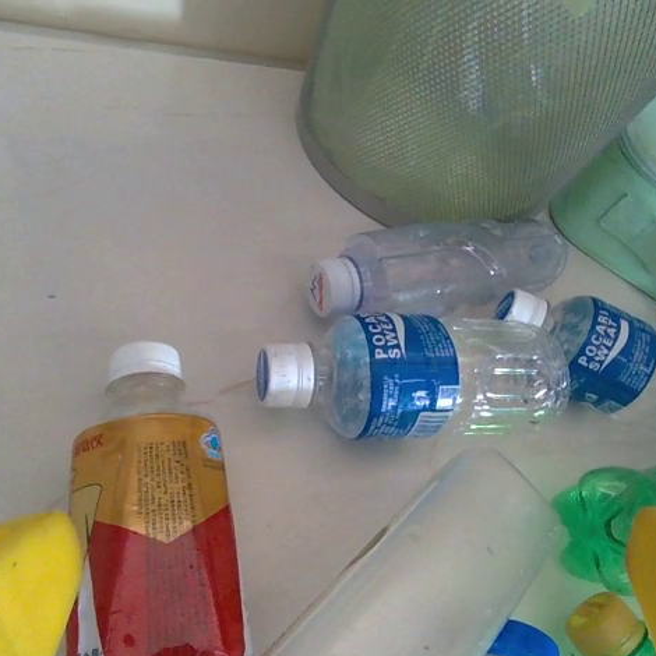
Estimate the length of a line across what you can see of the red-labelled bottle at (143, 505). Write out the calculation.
Physical size ≈ 5.6 cm
Endpoints: (69, 505), (229, 505)
Size in the image = 229 - 69 = 160 px
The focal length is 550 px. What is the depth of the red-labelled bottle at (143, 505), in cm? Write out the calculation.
Distance from the camera = focal length × physical size / size in the image = 550 × 5.6 / 160 = 19.2 cm
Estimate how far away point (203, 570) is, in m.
0.181
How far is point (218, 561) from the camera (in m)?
0.187
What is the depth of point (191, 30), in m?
0.442
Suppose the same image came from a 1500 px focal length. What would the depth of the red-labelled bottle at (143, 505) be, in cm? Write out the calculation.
Distance from the camera = focal length × physical size / size in the image = 1500 × 5.6 / 160 = 52.5 cm
